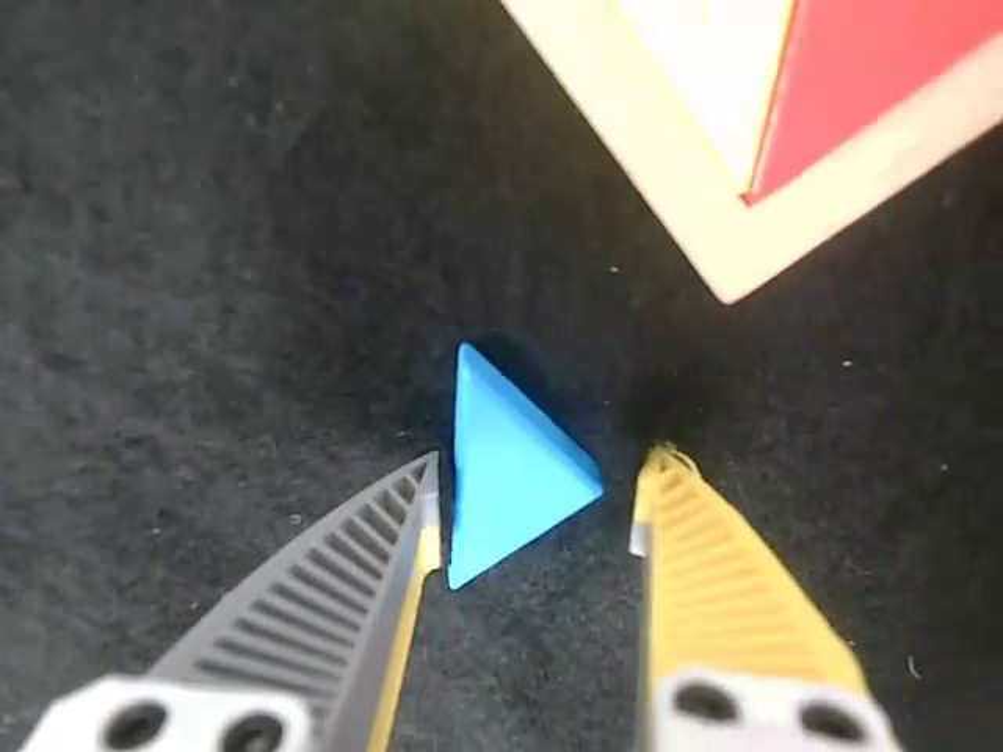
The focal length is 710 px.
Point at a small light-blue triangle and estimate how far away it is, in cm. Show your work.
Position in the image: (524, 477)
Edge pixels: (457, 465), (598, 472)
Span in pixels = √((598 - 457)² + (472 - 465)²) = 141 px
True span ≈ 2.2 cm
Depth = focal length × true span / span in pixels = 710 × 2.2 / 141 = 11.1 cm
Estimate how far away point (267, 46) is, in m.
0.100
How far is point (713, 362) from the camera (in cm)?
11.3
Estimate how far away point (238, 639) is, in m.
0.083
